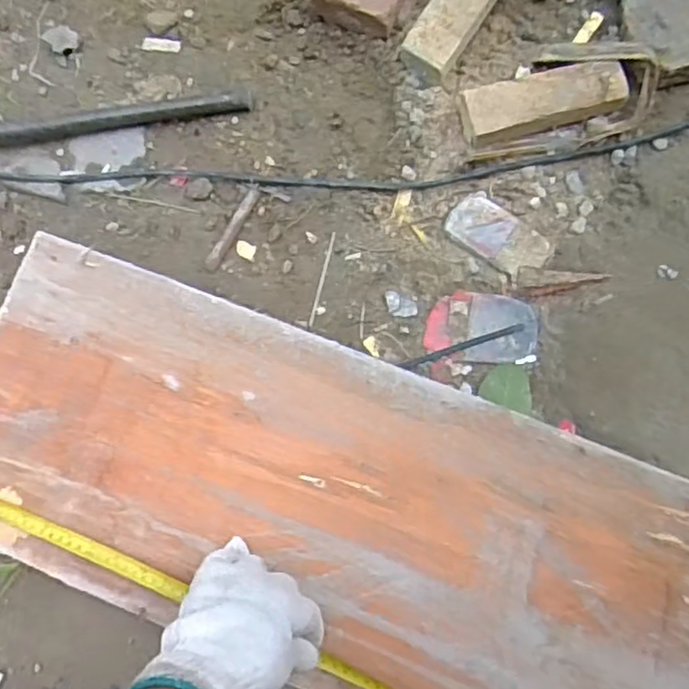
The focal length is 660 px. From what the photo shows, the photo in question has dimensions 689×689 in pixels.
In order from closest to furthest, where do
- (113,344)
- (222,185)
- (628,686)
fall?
(628,686), (113,344), (222,185)

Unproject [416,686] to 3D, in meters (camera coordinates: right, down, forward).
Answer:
(0.064, 0.305, 0.585)

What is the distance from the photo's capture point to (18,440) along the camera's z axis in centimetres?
65.4

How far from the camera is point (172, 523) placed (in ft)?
2.054

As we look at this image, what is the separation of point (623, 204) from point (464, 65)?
0.820 ft

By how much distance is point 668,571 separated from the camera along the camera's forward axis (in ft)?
1.985

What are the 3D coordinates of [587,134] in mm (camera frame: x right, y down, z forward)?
(277, -239, 748)

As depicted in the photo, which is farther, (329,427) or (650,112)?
(650,112)

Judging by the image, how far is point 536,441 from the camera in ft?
2.077

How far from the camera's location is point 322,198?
74.4 cm

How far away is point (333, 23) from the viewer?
2.612ft

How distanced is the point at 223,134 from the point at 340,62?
0.560 ft

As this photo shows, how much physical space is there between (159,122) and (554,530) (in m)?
0.609

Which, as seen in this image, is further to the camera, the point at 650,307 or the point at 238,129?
the point at 238,129

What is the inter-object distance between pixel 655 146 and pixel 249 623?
0.665m

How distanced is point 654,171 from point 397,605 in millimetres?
545

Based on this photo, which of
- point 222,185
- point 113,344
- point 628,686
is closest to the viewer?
point 628,686

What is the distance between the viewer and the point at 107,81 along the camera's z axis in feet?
2.525

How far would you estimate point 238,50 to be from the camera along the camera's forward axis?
78.1 centimetres

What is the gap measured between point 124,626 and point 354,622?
220 millimetres

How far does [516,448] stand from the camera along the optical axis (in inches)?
24.80

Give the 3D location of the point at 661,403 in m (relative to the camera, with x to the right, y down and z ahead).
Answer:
(0.320, 0.060, 0.662)
